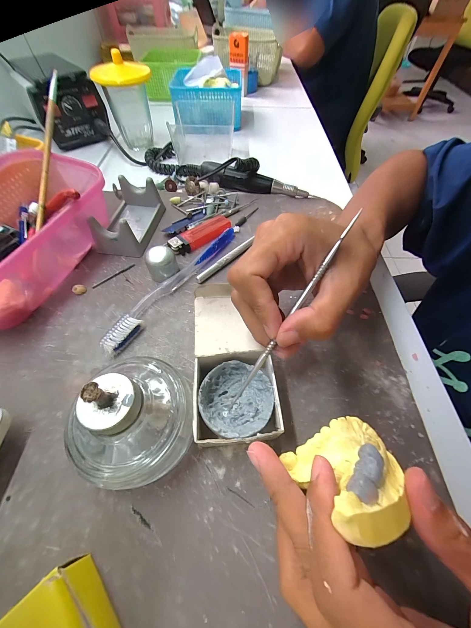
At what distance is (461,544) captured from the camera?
94mm

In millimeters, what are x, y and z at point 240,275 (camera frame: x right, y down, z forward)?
(3, -21, 132)

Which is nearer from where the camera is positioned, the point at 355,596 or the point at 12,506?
the point at 355,596

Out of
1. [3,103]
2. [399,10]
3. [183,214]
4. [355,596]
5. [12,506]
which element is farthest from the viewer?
[399,10]

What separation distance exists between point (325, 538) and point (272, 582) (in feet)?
0.25

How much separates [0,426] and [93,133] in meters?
0.47

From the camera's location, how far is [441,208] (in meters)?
0.25

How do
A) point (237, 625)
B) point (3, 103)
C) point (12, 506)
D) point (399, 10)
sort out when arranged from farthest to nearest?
1. point (399, 10)
2. point (3, 103)
3. point (12, 506)
4. point (237, 625)

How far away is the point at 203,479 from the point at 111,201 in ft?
1.19

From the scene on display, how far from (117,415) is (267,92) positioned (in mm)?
797

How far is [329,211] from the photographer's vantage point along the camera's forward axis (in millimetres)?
324

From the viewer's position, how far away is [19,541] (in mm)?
141

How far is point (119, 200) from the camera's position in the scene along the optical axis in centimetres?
33.6

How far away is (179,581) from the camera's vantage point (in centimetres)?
13.2

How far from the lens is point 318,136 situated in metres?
0.76

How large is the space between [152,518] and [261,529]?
0.07m

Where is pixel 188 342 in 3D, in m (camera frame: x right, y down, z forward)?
(-0.042, 0.026, 0.214)

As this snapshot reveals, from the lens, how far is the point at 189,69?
1.556ft

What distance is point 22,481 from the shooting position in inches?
6.15

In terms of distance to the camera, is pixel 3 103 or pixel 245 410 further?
pixel 3 103

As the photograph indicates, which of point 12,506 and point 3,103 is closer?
point 12,506

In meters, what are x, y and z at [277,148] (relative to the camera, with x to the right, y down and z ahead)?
(0.123, -0.486, 0.702)

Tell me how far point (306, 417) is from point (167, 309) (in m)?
0.15
